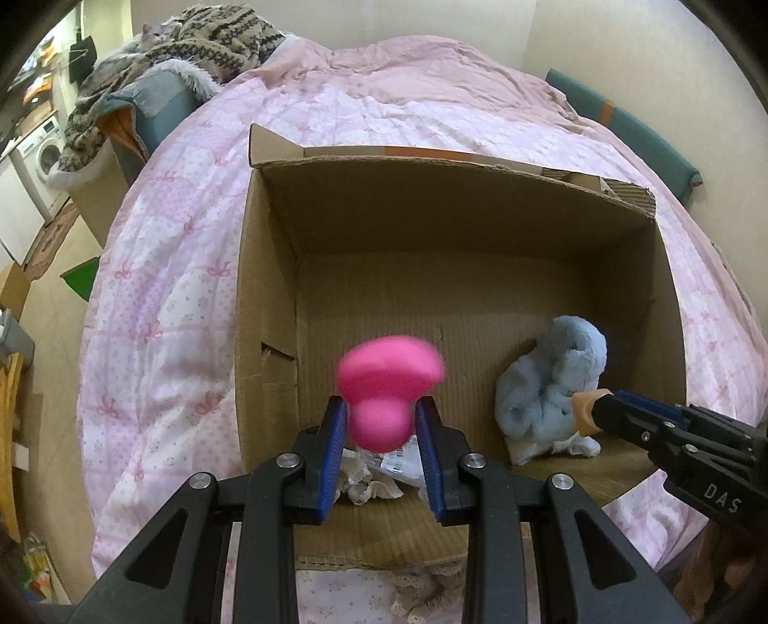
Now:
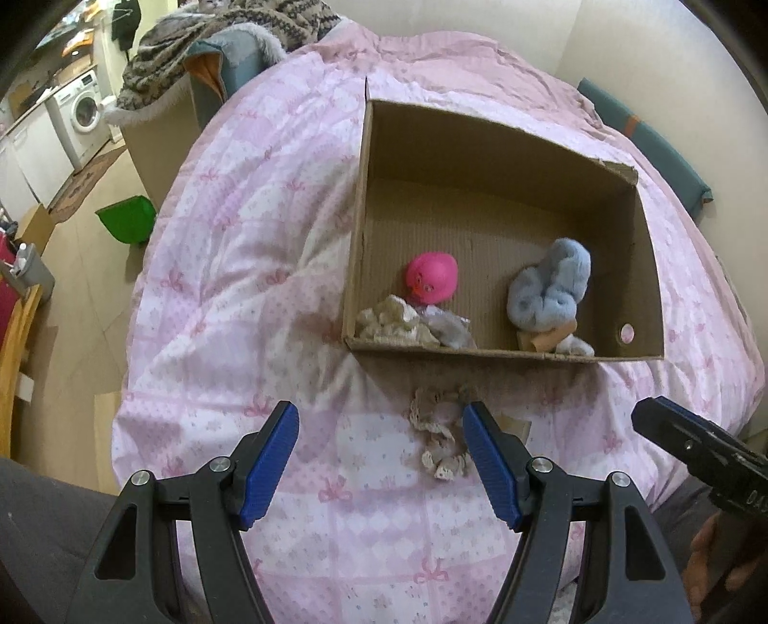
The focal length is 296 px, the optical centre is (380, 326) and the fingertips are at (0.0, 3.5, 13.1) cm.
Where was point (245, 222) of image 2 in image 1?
[164, 332]
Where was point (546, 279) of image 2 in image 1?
[545, 374]
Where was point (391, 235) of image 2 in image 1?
[333, 340]
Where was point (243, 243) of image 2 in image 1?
[165, 361]
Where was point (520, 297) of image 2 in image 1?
[511, 403]
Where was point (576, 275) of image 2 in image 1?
[588, 374]
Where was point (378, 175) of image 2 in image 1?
[306, 251]
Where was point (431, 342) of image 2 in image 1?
[391, 498]
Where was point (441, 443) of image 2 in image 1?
[413, 591]
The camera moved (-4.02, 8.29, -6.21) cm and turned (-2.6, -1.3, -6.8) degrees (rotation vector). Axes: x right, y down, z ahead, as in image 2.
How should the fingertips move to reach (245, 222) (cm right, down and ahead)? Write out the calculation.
In image 1: (164, 332)
Lens distortion: too large to triangulate
Estimated depth ≈ 27.7 cm
Right of the camera ≈ -14.4 cm
Down from the camera ≈ -11.1 cm
From the fingertips = (right, down, depth) - fingertips = (-14.4, -11.1, 27.7) - (0.0, 3.5, 13.1) = (-14.4, -14.6, 14.6) cm
Between the fingers? no
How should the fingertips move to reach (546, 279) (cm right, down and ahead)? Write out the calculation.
In image 1: (545, 374)
Lens distortion: too large to triangulate
Estimated depth ≈ 24.1 cm
Right of the camera ≈ 15.3 cm
Down from the camera ≈ -4.4 cm
From the fingertips = (right, down, depth) - fingertips = (15.3, -4.4, 24.1) - (0.0, 3.5, 13.1) = (15.3, -7.9, 11.0) cm
Between the fingers? no
